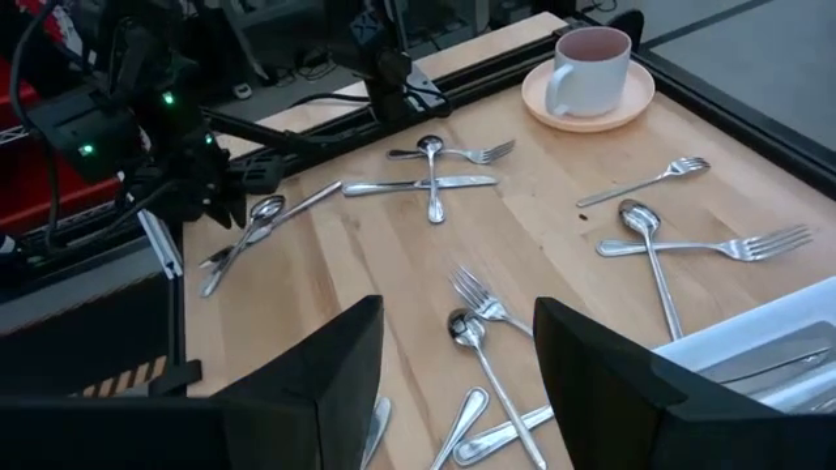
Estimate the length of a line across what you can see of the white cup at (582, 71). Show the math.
Actual size: about 9.4 cm
Endpoints: (555, 65), (624, 80)
Size in the image = sqrt((624 - 555)^2 + (80 - 65)^2) = 71 px
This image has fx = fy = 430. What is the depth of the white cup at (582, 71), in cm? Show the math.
Distance = focal length * actual size / size in the image = 430 * 9.4 / 71 = 56.9 cm
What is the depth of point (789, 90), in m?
1.78
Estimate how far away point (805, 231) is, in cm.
43.5
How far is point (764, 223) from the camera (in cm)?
45.0
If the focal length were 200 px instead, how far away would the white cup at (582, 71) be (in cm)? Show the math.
Distance = focal length * actual size / size in the image = 200 * 9.4 / 71 = 26.5 cm
